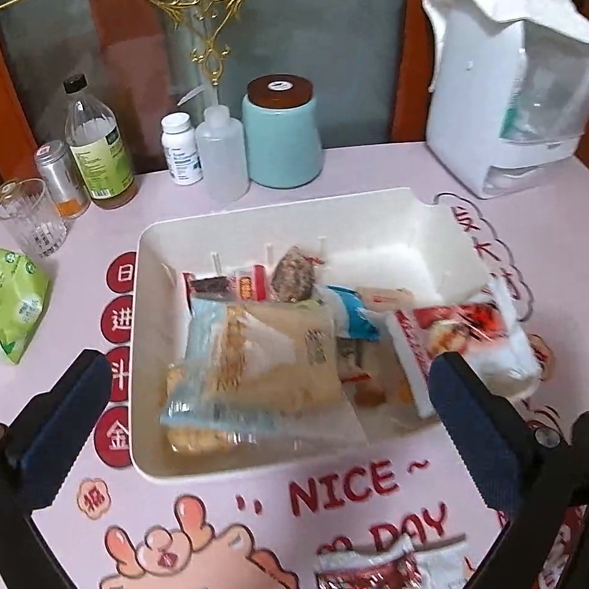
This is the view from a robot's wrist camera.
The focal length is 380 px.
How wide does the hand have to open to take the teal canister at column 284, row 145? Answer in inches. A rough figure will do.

Approx. 4 inches

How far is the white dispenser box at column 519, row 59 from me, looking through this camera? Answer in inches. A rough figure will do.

Approx. 13 inches

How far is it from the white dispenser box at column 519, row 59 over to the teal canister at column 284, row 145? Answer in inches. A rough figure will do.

Approx. 12 inches

